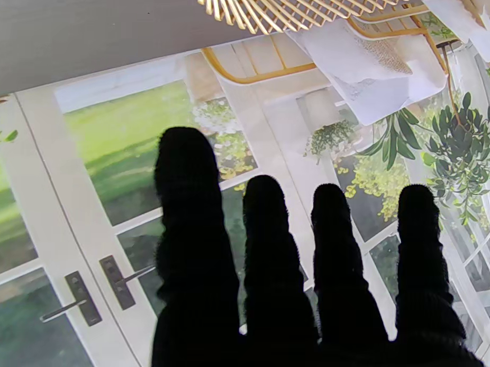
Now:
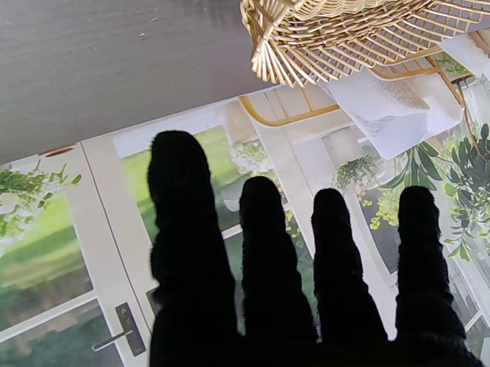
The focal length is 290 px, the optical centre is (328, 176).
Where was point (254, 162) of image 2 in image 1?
[219, 123]
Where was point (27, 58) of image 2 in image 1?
out of view
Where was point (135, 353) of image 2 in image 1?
[89, 323]
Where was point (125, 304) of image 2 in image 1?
[76, 273]
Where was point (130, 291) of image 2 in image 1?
[82, 259]
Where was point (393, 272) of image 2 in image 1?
[367, 240]
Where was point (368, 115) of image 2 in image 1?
[346, 76]
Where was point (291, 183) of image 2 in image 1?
[261, 148]
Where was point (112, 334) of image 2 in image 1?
[63, 304]
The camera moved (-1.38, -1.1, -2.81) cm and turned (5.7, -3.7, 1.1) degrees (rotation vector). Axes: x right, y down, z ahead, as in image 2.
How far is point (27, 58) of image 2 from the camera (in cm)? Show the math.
Match in image 1: out of view, so can't triangulate
Depth by eye ≈ 22.3 cm
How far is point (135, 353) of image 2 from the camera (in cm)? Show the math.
Match in image 1: (89, 323)
Lens distortion: small
Without the rotation = (89, 323) rotated by (-5.7, 3.7, -1.1) degrees = (110, 357)
Disparity in x = 110 - 135 = -25 px
Pixels from centre = 110 - 328 = -218 px
Depth = (focal length · move right - pixels from centre · move ahead) / disparity = (290 · (-1.38) - (-218) · (-2.81)) / (-25) = (-400.2 - 612.58) / (-25) = -1012.78 / (-25) = 40.5 cm
